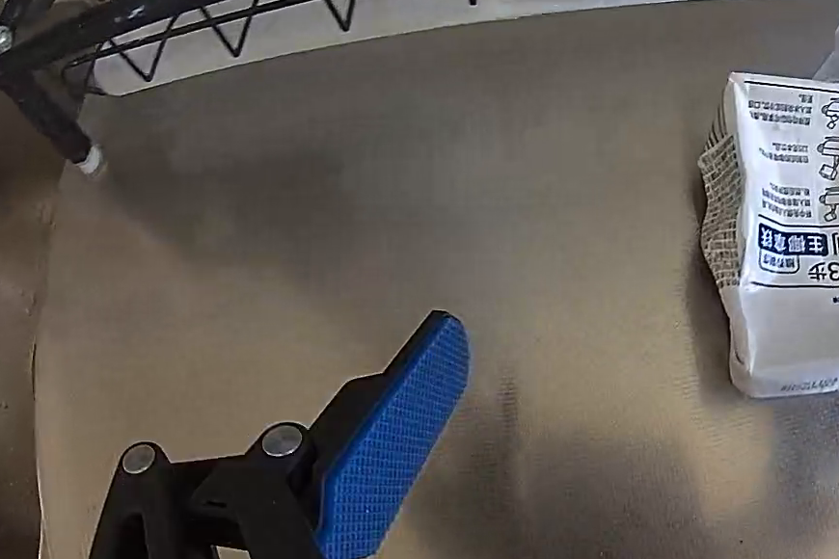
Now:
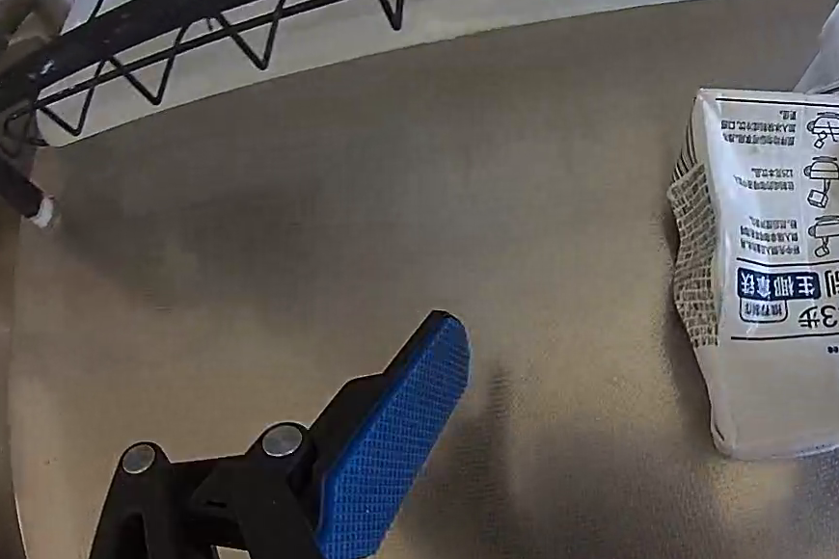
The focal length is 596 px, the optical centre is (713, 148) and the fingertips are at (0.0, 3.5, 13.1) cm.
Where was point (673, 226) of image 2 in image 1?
[701, 193]
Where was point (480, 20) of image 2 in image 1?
[537, 4]
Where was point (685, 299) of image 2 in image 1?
[712, 248]
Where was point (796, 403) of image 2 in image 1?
[805, 342]
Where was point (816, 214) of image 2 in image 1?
[826, 185]
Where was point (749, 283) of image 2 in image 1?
[768, 238]
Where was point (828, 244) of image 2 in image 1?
[836, 210]
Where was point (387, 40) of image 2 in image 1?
[452, 16]
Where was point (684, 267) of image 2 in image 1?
[711, 223]
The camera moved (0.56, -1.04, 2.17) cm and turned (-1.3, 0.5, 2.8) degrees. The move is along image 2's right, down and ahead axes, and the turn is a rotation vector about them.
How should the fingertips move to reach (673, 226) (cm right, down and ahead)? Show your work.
In image 1: (701, 193)
Lens distortion: small
Without the rotation = (701, 193) rotated by (1.3, -0.5, -2.8) degrees = (698, 180)
Shift in y = 180 - 226 = -46 px
Pixels from centre = 180 - 148 = 32 px
Depth = (focal length * move down - pixels from centre * move ahead) / shift = (596 * (-1.04) - 32 * 2.17) / (-46) = (-619.84 - 69.44) / (-46) = -689.28 / (-46) = 15.0 cm
Right of the camera = (x - centre x) * depth / focal length = (673 - 713) * 15.0 / 596 = -1.0 cm
Down from the camera = (y - centre y) * depth / focal length = (226 - 148) * 15.0 / 596 = 2.0 cm
Offset = (right, down, depth) - fingertips = (-1.0, 2.0, 15.0) - (0.0, 3.5, 13.1) = (-1.0, -1.5, 1.9) cm
Is that point where the fingertips would close? no
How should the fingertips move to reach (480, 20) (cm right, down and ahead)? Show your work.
In image 1: (537, 4)
Lens distortion: too large to triangulate
Depth by eye ~ 14.2 cm
Right of the camera ~ -6.0 cm
Down from the camera ~ -3.3 cm
Offset = (right, down, depth) - fingertips = (-6.0, -3.3, 14.2) - (0.0, 3.5, 13.1) = (-6.0, -6.8, 1.1) cm
Is that point where the fingertips would close? no
